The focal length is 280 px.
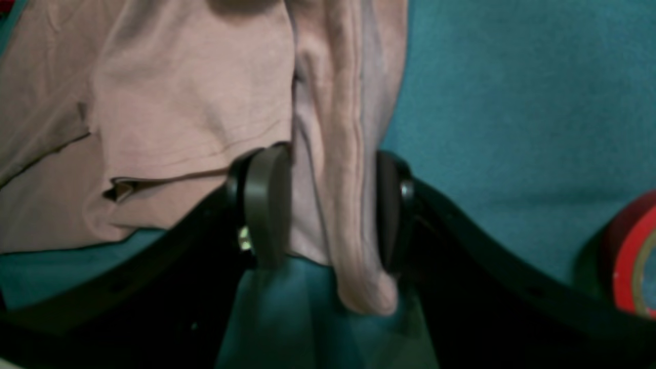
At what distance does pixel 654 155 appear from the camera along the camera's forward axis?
8.3 cm

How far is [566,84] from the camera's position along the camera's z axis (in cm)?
9.2

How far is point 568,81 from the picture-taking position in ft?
0.300
